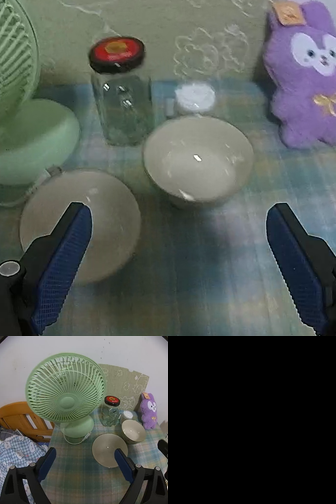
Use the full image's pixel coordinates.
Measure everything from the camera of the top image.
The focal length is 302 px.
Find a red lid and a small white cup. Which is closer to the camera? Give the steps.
Red lid: at (117, 53), depth ≈ 34.4 cm
Small white cup: at (195, 97), depth ≈ 39.2 cm
Compare the depths: 34.4 < 39.2
Closer to the camera: red lid
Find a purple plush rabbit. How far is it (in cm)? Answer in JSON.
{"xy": [312, 78], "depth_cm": 38.2}
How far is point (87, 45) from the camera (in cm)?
45.6
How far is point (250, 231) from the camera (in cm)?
33.1
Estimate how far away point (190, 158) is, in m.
0.366
